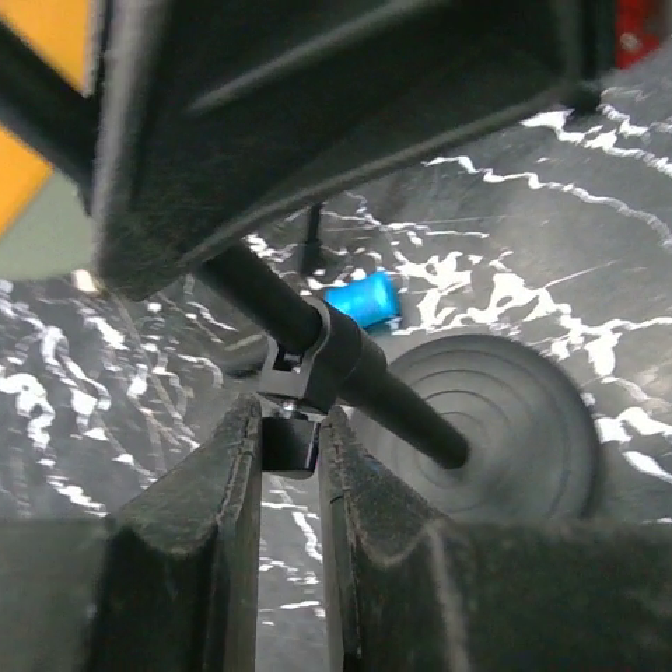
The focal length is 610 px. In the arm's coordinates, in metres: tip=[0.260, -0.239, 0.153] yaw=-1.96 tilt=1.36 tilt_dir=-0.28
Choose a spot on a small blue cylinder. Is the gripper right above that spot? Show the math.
Small blue cylinder: pixel (363, 300)
Where the gripper would land: (291, 413)
Offset right in the picture ≈ -0.028 m, after correcting for the viewing angle (in raw pixels, the point is right of the landing spot)
Offset up in the picture ≈ 0.104 m
Picture right, in the arm's axes = (cos(yaw), sin(yaw)) = (cos(-1.96), sin(-1.96)) = (-0.379, -0.925)
Picture up, in the arm's axes = (-sin(yaw), cos(yaw)) = (0.925, -0.379)
Move = offset right × picture right + offset up × picture up = -0.028 × (-0.379, -0.925) + 0.104 × (0.925, -0.379) = (0.107, -0.014) m
New position = tip + move = (0.260, -0.239) + (0.107, -0.014) = (0.367, -0.253) m
Distance to move = √(0.107² + (-0.014)²) = 0.108 m
Lined up (within 0.02 m)? 0.108 ≥ 0.02, so no
